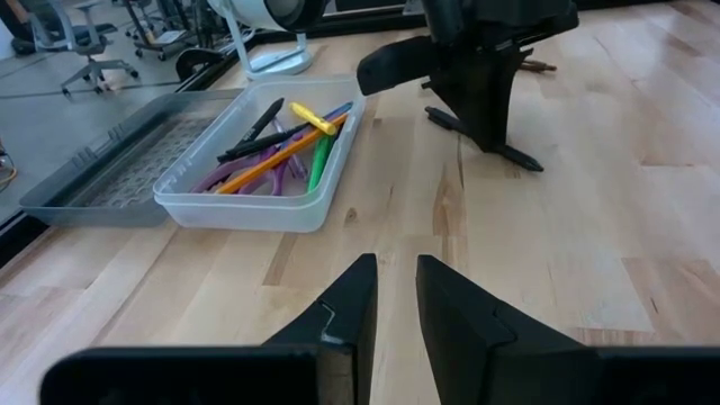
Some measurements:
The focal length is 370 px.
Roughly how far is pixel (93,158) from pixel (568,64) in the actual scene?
20.8 inches.
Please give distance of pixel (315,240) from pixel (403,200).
2.9 inches.
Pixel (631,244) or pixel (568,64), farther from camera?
Pixel (568,64).
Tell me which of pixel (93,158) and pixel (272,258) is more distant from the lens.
Pixel (93,158).
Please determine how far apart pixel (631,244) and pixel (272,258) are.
9.1 inches.
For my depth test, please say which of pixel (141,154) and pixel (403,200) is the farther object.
Pixel (141,154).
